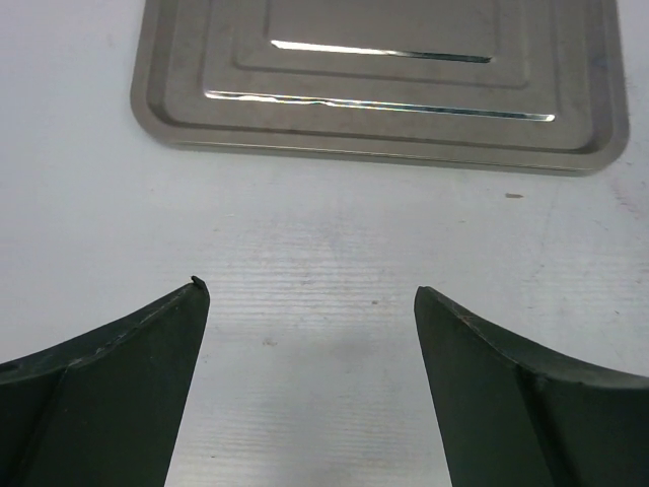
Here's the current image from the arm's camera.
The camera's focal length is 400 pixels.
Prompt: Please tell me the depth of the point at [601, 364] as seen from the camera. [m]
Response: About 0.253 meters.

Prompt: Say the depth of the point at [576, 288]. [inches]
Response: About 10.4 inches.

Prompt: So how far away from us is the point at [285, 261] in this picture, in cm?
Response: About 26.3 centimeters.

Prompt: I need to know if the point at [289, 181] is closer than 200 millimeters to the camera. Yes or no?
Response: No.

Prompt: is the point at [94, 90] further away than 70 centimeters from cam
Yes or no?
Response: No.

